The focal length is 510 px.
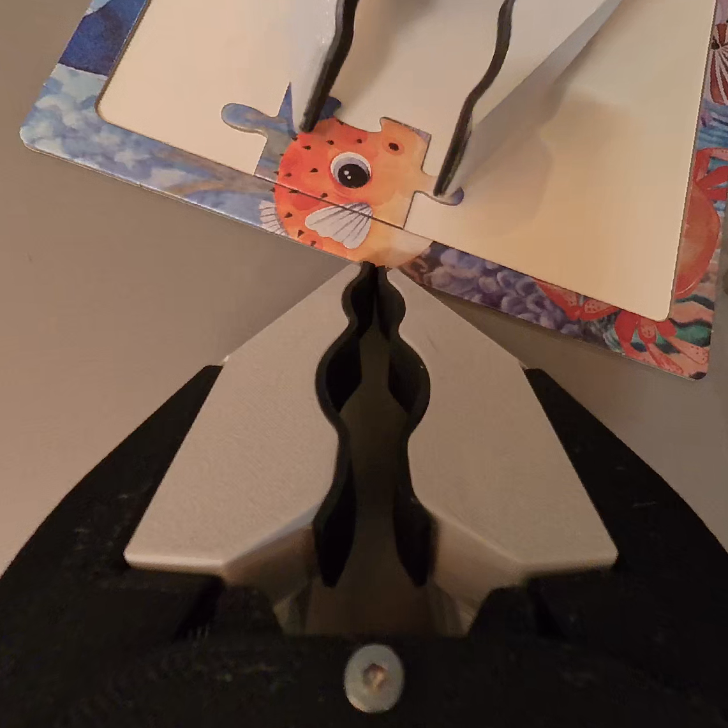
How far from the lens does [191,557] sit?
68 millimetres

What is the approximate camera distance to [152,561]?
68 millimetres

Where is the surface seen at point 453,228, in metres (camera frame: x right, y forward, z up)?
(0.028, 0.157, 0.044)

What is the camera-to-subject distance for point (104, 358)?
0.137 metres

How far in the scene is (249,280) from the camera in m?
0.145

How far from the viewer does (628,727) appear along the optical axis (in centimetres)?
4.9

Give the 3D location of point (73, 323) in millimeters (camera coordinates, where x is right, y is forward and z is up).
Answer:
(-75, 137, 12)

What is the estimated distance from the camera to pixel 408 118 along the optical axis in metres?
0.160

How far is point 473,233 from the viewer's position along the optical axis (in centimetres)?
15.8

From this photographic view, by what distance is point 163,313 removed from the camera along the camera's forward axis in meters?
0.140

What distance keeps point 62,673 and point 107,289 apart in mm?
103

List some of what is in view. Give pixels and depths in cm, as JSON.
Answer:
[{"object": "puzzle board", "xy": [142, 173], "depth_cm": 14.4}]
